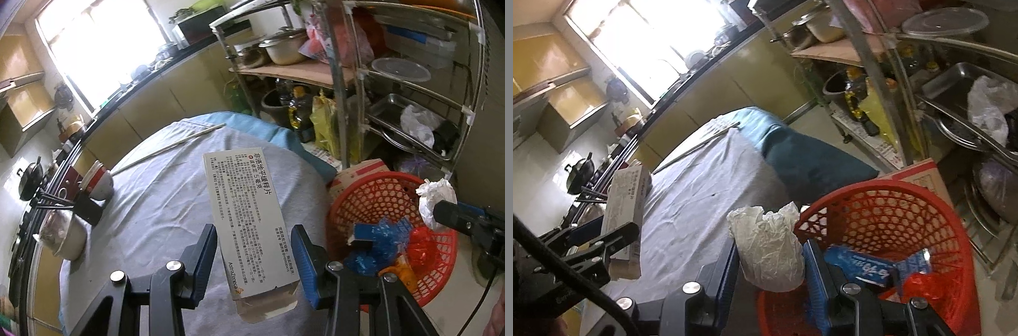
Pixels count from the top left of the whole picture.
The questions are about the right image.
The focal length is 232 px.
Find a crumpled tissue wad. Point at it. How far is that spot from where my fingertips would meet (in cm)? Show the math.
Where the fingertips would meet: at (770, 247), depth ≈ 12.9 cm
Crumpled tissue wad: at (769, 251), depth ≈ 10.9 cm
Forward = object depth − fingertip depth = 10.9 − 12.9 = -2.0 cm
Right of the fingertips ≈ -0.1 cm
Down from the fingertips ≈ -0.3 cm
Straight-line distance = √(forward² + right² + down²) = √((-2.0)² + (-0.1)² + (-0.3)²) = 2.0 cm
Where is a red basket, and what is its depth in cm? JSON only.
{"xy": [897, 212], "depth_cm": 26.3}
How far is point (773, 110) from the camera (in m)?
1.684
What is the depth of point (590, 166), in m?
1.241
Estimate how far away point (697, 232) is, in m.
0.348
